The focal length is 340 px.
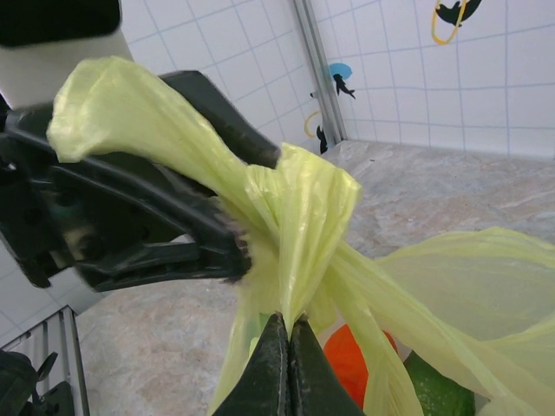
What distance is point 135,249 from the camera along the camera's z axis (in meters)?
0.129

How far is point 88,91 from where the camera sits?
92 mm

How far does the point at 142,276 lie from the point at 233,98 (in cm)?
67.3

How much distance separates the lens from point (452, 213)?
0.493 meters

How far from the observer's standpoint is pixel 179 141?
0.097 m

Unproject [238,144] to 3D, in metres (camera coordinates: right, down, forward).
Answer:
(-0.015, -0.022, 0.118)

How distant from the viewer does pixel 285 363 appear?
0.068 m

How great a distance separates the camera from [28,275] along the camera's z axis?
12.5 centimetres

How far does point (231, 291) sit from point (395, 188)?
33.3 centimetres

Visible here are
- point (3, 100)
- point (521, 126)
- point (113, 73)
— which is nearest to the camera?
point (113, 73)

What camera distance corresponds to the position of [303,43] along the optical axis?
79.9cm

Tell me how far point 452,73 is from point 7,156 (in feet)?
2.211

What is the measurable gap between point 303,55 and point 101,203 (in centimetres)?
79.5

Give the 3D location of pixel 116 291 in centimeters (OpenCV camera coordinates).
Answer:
(-30.9, 15.7, 63.5)

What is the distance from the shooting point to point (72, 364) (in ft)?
1.646

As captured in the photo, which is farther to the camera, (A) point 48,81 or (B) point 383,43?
(B) point 383,43

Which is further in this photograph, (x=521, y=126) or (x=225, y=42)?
(x=225, y=42)
